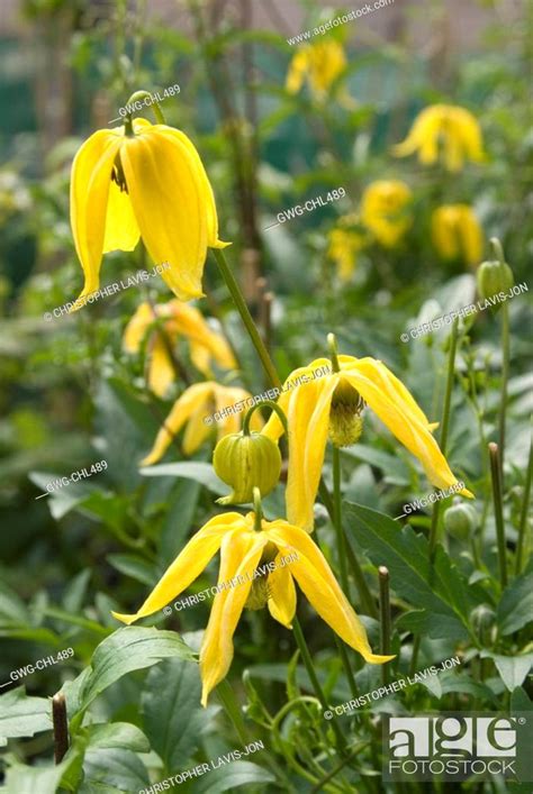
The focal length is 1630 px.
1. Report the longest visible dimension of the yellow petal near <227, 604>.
close to 1.7in
